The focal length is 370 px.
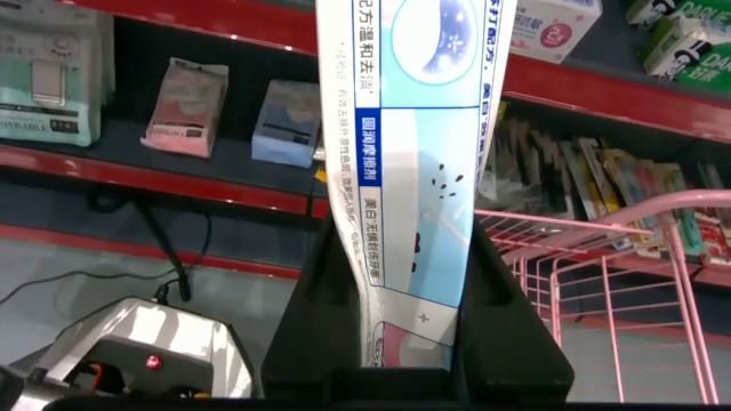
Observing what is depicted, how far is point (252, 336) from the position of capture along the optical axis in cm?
107.0

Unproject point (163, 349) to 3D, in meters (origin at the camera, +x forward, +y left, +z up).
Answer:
(0.863, 0.476, -0.342)

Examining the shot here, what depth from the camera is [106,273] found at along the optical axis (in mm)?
1051

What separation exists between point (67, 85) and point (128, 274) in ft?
1.998

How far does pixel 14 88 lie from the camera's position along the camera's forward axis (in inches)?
24.74

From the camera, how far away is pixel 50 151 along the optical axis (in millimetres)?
657

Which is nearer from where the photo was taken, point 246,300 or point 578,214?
point 578,214

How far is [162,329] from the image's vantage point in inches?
34.72

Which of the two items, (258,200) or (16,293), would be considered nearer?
(258,200)

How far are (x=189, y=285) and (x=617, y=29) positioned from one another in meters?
1.121

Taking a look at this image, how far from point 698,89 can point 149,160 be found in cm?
79.2

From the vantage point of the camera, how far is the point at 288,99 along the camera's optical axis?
71.9cm

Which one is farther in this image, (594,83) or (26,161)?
(26,161)

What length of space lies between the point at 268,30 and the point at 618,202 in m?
0.746

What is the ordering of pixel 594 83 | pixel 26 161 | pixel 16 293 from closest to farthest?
pixel 594 83 → pixel 26 161 → pixel 16 293

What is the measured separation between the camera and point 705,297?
1.217 m

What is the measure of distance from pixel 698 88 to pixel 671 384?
1358 millimetres

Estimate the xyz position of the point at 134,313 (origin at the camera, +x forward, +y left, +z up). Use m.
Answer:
(0.885, 0.560, -0.263)

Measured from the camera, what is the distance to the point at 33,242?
3.436ft

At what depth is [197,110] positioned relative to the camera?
685 mm

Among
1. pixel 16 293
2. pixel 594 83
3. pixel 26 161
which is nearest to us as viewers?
pixel 594 83

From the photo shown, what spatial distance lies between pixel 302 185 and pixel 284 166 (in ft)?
0.167

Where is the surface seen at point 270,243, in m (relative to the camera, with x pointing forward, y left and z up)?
(1.064, 0.278, -0.114)
